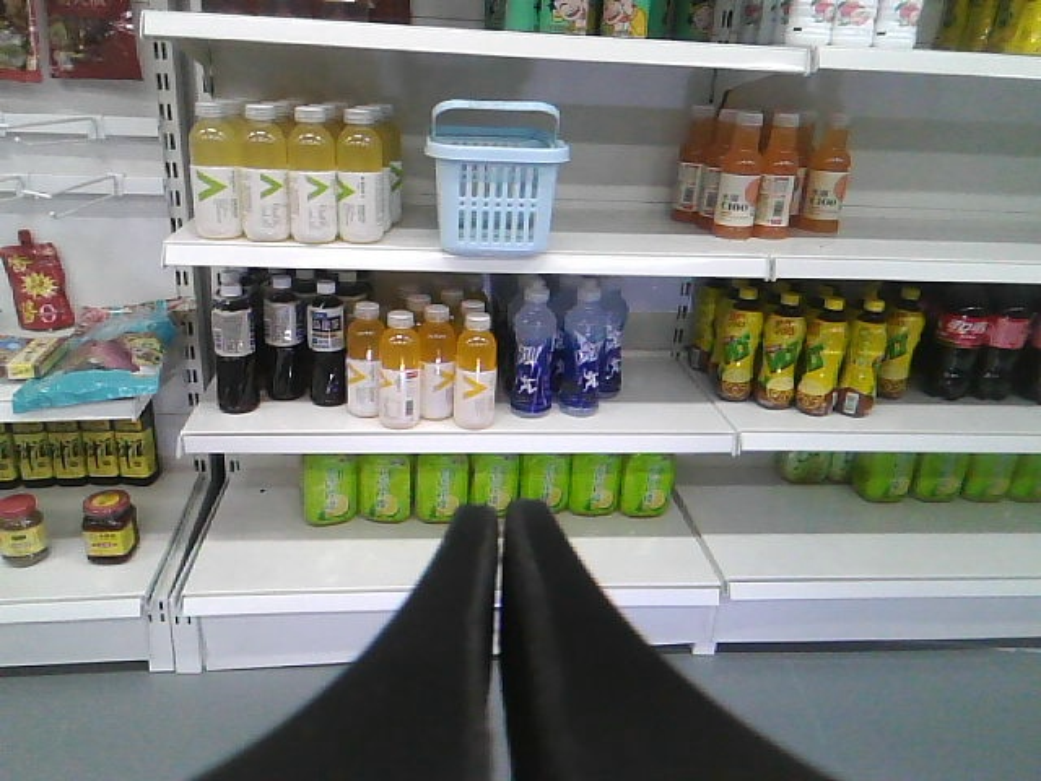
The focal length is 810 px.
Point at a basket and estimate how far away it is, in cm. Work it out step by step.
Position in the image: (496, 171)
Edge pixels: (436, 177), (555, 177)
Span in the image = 555 - 436 = 119 px
Actual span ≈ 16.3 cm
Distance from the camera = focal length * actual span / span in the image = 810 * 16.3 / 119 = 110.9 cm
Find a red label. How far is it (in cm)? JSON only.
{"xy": [955, 329], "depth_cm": 147.3}
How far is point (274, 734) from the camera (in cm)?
6.3
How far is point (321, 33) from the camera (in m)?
1.049
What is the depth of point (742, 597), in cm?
140.3
